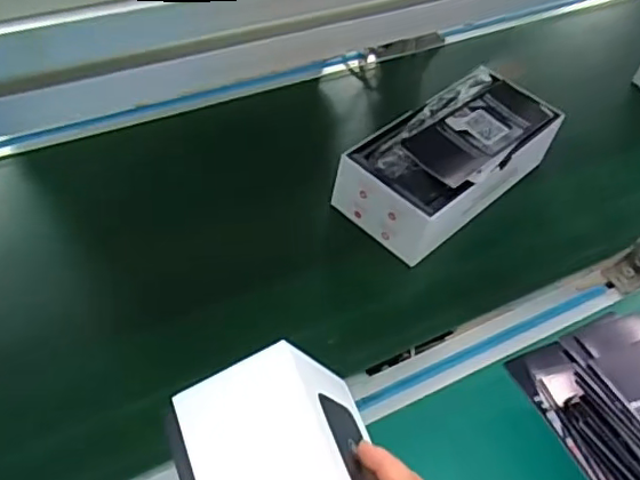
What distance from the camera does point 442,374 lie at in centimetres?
61.0

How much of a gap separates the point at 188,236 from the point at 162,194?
0.171 ft

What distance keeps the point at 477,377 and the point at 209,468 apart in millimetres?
331

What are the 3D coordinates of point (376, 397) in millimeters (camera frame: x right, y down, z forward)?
(49, 138, 585)

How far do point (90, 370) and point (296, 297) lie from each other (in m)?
0.198

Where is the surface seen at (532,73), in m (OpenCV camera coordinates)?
(0.304, -0.240, 0.975)

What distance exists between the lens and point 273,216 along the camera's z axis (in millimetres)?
715

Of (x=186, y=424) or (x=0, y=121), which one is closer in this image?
(x=186, y=424)

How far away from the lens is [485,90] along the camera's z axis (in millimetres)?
774

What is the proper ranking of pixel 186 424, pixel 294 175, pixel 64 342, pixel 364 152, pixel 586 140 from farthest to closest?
pixel 586 140 > pixel 294 175 > pixel 364 152 > pixel 64 342 > pixel 186 424

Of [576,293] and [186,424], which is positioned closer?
[186,424]

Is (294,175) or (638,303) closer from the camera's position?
(638,303)

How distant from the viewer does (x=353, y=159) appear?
26.90 inches

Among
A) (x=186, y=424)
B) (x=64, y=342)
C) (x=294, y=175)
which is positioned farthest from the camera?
(x=294, y=175)

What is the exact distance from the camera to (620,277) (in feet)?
2.355

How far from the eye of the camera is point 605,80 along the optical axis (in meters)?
0.973

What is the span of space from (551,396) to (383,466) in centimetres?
30.4

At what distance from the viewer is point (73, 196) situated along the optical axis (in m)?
0.692

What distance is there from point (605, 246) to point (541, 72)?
0.343 metres

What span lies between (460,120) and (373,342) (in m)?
0.272

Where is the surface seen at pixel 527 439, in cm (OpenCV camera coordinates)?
(18.0, 17.3, 58.9)

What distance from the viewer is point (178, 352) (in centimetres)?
57.4

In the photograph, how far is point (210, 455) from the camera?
352 mm
